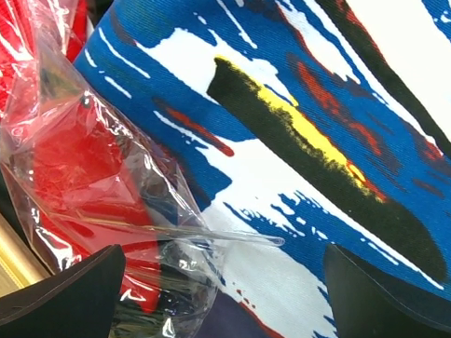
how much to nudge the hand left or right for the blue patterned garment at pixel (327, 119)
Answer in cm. The side offset from the fingertips to the blue patterned garment at pixel (327, 119) works out to 5.2 cm to the right.
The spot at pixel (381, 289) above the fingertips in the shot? No.
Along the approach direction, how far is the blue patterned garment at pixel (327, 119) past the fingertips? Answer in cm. To be level with the blue patterned garment at pixel (327, 119), the gripper must still advance 6.9 cm.
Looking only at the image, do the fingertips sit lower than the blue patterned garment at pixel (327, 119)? Yes.
